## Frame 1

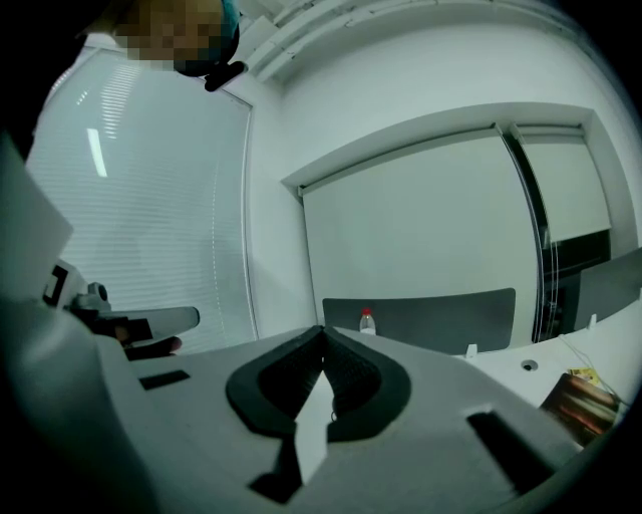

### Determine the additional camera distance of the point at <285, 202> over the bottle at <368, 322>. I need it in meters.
0.400 metres

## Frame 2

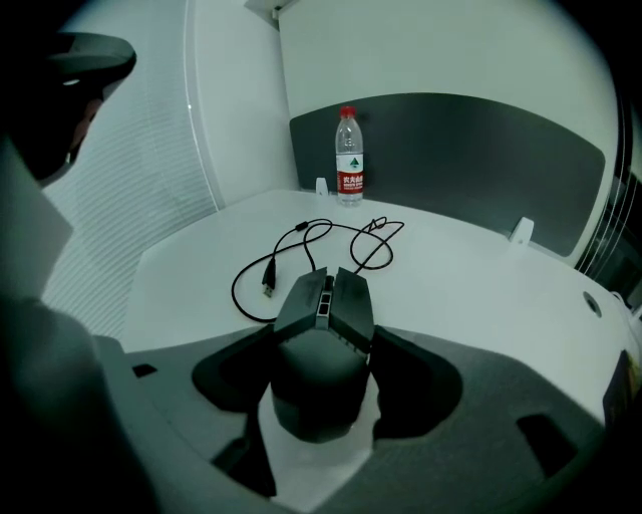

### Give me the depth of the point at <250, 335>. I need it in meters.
0.077 metres

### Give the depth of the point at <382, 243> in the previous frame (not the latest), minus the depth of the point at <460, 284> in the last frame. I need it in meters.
0.568 metres

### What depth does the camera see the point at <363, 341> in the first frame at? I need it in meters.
0.082 metres

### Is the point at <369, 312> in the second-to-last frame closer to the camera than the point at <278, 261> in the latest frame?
No

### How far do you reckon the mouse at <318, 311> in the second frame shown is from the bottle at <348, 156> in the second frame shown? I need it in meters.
0.308 metres

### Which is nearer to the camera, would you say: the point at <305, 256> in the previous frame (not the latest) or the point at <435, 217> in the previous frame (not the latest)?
The point at <435, 217> in the previous frame (not the latest)

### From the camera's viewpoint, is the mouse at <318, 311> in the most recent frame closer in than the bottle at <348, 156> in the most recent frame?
Yes

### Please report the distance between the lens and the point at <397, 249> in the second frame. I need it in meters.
0.208 metres

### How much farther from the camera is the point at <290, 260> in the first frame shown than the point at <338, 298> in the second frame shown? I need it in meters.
0.790 metres

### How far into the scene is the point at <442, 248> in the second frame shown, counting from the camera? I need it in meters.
0.197 metres

